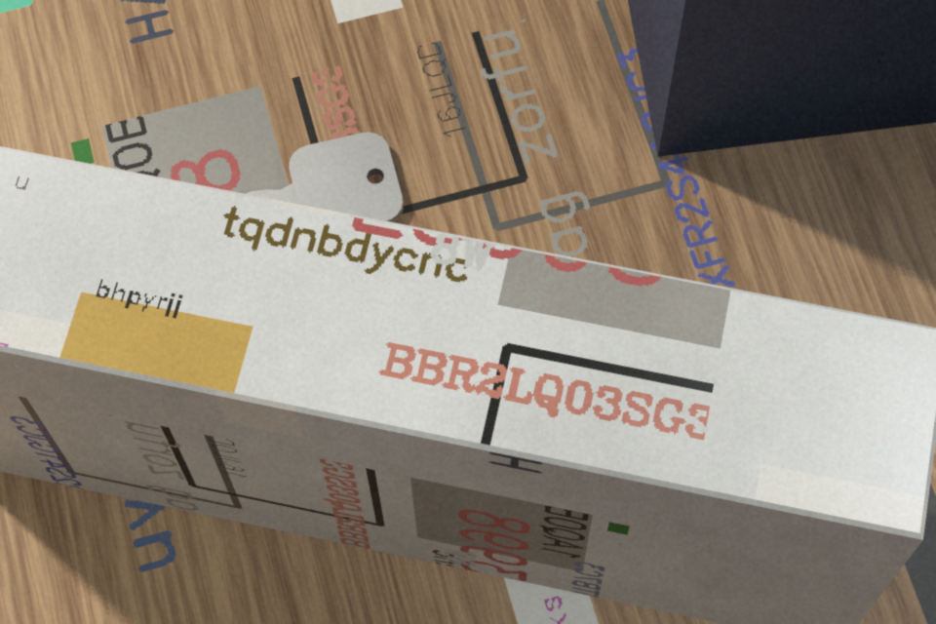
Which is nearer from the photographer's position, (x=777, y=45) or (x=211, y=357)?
(x=211, y=357)

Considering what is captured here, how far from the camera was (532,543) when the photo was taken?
36.7 cm

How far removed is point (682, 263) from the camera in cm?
42.4

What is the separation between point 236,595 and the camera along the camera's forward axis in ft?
1.296

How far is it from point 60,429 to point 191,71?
0.371ft

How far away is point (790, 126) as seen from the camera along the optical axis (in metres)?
0.429

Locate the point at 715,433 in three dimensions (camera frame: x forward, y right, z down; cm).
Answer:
(32.1, 4.2, 2.1)

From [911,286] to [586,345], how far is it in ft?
0.403

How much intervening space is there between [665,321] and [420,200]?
115 mm

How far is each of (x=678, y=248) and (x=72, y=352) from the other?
0.153 meters

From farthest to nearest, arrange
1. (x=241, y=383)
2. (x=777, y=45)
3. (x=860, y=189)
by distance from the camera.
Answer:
(x=860, y=189) > (x=777, y=45) > (x=241, y=383)

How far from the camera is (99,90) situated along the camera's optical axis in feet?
1.453

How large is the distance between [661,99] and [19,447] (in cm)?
15.8

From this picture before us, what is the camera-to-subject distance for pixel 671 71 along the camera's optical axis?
401mm

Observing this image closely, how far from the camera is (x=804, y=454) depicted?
1.048 ft

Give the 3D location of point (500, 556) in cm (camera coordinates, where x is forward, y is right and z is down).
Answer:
(38.0, 0.7, 4.9)

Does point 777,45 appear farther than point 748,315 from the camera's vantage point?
Yes

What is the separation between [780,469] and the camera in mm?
318

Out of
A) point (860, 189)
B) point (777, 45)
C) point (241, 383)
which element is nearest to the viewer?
point (241, 383)

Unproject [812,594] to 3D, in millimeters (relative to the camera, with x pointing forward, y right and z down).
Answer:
(357, 66, 54)

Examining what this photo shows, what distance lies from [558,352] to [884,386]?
57 millimetres

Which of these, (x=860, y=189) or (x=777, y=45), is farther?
(x=860, y=189)

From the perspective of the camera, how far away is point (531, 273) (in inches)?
13.11
